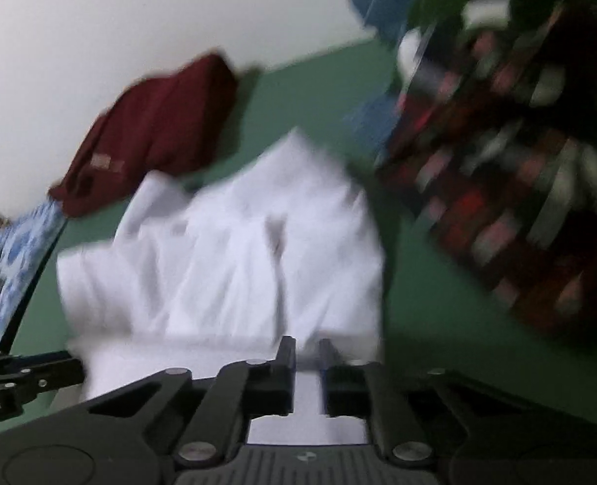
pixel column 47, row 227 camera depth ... 54 centimetres
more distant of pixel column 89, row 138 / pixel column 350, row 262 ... pixel column 89, row 138
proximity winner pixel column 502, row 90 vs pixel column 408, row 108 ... pixel column 502, row 90
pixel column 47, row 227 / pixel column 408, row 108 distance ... 61 centimetres
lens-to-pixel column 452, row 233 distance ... 17 centimetres
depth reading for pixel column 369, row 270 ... 19 centimetres
